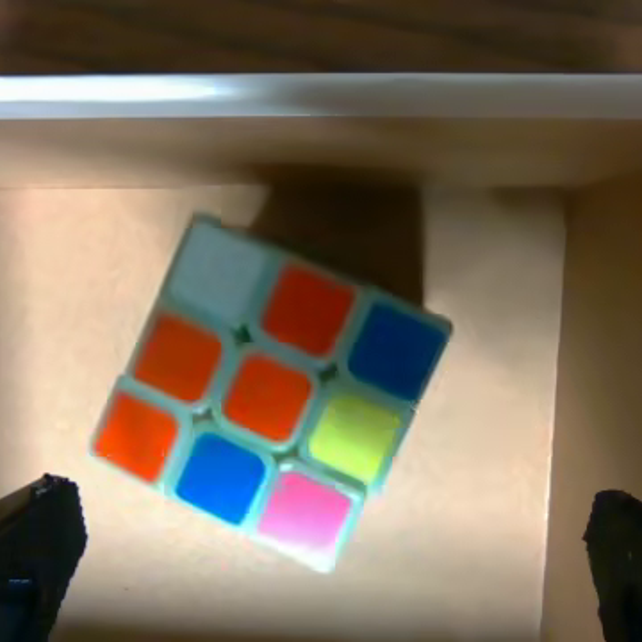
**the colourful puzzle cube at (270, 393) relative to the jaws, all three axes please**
Left 0.012 m, then up 0.010 m, then forward 0.026 m

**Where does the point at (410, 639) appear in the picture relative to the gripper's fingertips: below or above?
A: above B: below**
B

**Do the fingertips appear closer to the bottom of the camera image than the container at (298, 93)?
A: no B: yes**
B

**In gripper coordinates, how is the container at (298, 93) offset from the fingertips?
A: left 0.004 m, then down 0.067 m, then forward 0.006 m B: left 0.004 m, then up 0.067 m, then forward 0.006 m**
B

